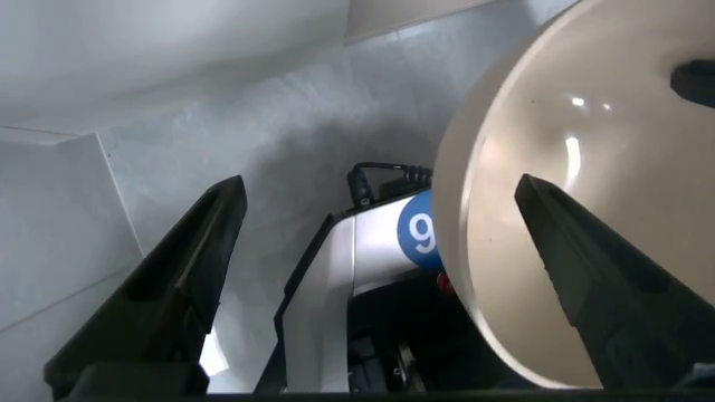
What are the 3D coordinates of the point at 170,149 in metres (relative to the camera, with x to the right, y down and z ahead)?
(-0.314, -0.097, 0.616)

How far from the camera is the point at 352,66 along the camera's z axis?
632mm

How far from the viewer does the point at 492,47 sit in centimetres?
65.0

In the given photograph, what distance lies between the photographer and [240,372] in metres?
0.697

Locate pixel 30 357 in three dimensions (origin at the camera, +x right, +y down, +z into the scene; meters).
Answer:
(-0.347, 0.162, 0.386)

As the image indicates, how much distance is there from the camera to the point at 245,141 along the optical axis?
628 millimetres

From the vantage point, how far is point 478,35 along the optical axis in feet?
2.117

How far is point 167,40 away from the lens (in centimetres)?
31.0

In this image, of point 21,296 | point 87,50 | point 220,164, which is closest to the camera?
point 87,50

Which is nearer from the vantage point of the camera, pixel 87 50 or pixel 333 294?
pixel 87 50

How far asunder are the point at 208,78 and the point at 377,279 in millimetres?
319

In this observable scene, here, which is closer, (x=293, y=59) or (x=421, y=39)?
(x=293, y=59)

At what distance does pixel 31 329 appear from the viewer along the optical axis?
396 millimetres

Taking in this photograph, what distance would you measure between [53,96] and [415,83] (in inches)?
20.11

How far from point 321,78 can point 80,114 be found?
355mm

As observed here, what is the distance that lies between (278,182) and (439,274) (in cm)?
33.5

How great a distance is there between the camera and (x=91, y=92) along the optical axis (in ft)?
1.188

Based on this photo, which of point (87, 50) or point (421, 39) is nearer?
point (87, 50)

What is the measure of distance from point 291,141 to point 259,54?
0.750 ft

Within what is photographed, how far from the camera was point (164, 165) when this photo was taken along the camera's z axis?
0.619 metres

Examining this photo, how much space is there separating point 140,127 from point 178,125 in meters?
0.062

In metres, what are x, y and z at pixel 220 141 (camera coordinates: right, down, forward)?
(-0.231, -0.112, 0.624)

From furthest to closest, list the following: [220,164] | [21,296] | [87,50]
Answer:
[220,164], [21,296], [87,50]
